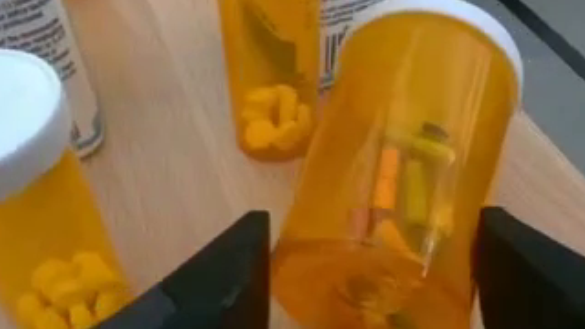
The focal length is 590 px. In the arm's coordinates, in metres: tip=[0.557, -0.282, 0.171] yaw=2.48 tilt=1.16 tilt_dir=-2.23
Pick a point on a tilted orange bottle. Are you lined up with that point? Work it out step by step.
Tilted orange bottle: pixel (399, 172)
Where the gripper would land, going straight down: (369, 230)
Gap right in the image ≈ 0.004 m
Gap up in the image ≈ -0.002 m
Image right, in the arm's axes = (cos(yaw), sin(yaw)) = (cos(2.48), sin(2.48)) = (-0.789, 0.614)
Image up, in the arm's axes = (-sin(yaw), cos(yaw)) = (-0.614, -0.789)
Move = gap right × image right + gap up × image up = 0.004 × (-0.789, 0.614) + (-0.002) × (-0.614, -0.789) = (-0.002, 0.004) m
Goal = tip + move = (0.557, -0.282) + (-0.002, 0.004) = (0.555, -0.278) m
Distance to move = √((-0.002)² + 0.004²) = 0.004 m
Lined up (within 0.02 m)? 0.004 < 0.02, so yes
